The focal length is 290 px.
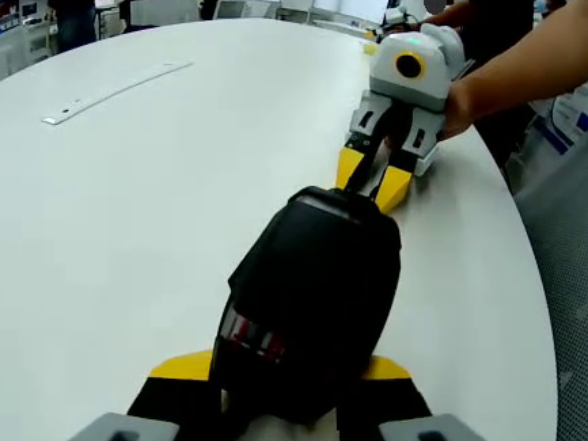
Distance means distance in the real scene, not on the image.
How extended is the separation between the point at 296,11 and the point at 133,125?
5.751 metres

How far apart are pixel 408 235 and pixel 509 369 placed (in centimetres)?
13.4

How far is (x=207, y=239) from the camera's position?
17.6cm

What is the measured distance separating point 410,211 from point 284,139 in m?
0.145

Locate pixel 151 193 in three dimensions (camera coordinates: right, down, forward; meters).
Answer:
(-0.107, -0.021, 0.195)

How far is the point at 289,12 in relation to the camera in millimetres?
4492

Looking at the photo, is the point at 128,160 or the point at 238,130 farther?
the point at 238,130

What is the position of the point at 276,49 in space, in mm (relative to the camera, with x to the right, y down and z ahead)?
(-47, -456, 666)

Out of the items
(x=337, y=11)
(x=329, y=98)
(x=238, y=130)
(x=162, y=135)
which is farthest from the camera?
(x=337, y=11)

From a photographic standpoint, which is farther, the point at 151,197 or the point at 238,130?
the point at 238,130

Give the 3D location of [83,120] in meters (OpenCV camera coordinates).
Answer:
(-0.256, -0.124, 0.264)

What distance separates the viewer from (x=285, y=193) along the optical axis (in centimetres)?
22.3

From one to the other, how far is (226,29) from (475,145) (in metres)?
0.960

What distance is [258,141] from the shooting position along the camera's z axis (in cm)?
27.4

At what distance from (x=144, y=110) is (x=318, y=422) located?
0.349 meters

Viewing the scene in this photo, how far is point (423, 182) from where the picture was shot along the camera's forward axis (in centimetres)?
28.2

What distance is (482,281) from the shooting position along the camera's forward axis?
7.58 inches

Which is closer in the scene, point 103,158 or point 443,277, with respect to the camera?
point 443,277

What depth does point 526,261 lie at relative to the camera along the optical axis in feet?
0.734

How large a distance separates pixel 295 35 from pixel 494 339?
1143mm

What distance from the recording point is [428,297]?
172 millimetres

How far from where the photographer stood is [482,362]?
0.139 meters

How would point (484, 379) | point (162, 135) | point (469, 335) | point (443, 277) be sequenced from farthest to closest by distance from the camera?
point (162, 135) → point (443, 277) → point (469, 335) → point (484, 379)
